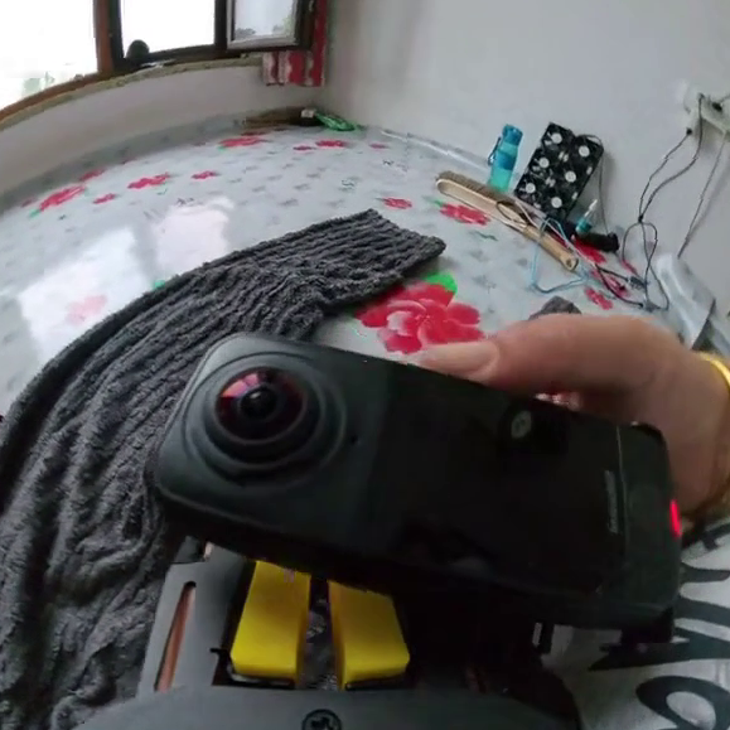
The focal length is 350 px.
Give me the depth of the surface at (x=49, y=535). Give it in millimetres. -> 248
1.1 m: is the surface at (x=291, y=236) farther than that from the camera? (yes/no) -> No
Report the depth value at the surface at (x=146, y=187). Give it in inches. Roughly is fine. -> 41
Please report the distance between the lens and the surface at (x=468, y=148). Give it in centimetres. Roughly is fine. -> 163
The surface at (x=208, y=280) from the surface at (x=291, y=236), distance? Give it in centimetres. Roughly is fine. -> 23
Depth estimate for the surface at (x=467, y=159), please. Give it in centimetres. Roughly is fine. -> 163
